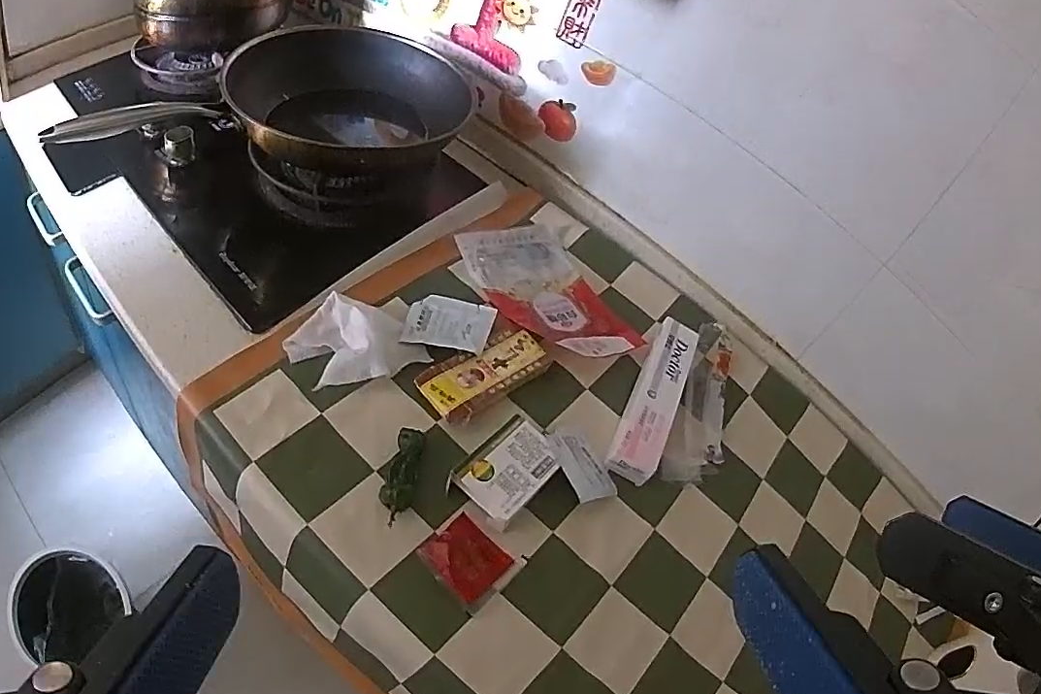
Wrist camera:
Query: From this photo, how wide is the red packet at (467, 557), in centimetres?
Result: About 7.4 centimetres.
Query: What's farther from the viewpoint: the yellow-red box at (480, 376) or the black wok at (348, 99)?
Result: The black wok.
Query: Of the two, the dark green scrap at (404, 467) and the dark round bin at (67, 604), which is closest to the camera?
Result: The dark green scrap.
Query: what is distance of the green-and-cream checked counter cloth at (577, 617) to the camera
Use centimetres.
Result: About 49.7 centimetres.
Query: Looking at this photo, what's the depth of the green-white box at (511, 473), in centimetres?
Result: About 54.7 centimetres.
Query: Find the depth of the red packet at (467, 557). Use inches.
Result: About 19.7 inches.
